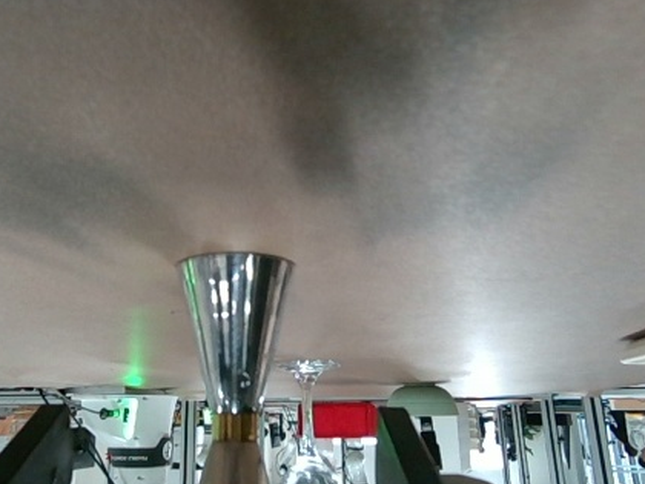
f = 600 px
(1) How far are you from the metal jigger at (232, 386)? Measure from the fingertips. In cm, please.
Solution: approx. 2.7cm
